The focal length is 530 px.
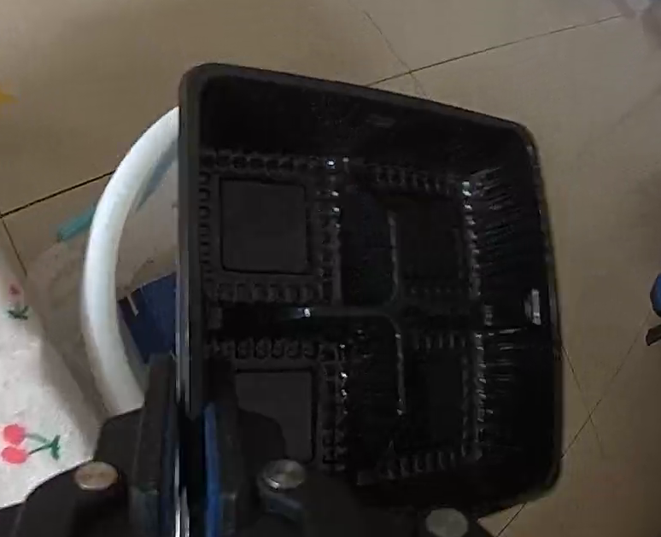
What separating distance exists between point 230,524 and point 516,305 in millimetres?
123

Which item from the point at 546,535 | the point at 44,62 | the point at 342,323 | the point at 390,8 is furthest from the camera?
the point at 390,8

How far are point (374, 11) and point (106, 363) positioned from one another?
2.470 ft

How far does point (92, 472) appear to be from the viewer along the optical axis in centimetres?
7.1

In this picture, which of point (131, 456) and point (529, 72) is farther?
point (529, 72)

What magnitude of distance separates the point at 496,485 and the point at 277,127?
12.8cm

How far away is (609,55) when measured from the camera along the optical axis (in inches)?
48.35

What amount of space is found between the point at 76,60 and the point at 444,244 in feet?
1.626

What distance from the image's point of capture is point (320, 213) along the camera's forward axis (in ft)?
0.488

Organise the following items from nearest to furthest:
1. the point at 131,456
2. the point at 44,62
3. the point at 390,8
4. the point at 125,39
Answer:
1. the point at 131,456
2. the point at 44,62
3. the point at 125,39
4. the point at 390,8

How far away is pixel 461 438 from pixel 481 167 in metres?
0.089

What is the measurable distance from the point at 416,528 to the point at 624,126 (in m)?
1.313

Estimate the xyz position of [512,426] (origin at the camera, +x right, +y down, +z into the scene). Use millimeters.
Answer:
(62, 51, 160)

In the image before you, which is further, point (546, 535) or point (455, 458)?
point (546, 535)

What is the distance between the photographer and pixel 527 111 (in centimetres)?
87.4

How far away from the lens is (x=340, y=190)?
0.502ft

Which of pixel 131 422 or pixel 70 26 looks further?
pixel 70 26

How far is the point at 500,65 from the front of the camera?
0.880 meters

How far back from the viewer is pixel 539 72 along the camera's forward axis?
0.951m

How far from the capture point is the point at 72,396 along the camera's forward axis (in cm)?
13.7

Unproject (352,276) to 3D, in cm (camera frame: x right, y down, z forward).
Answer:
(0.6, 0.2, 14.9)

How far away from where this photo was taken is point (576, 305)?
0.780 meters

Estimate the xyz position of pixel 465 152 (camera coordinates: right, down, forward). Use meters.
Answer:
(0.046, -0.037, 0.167)
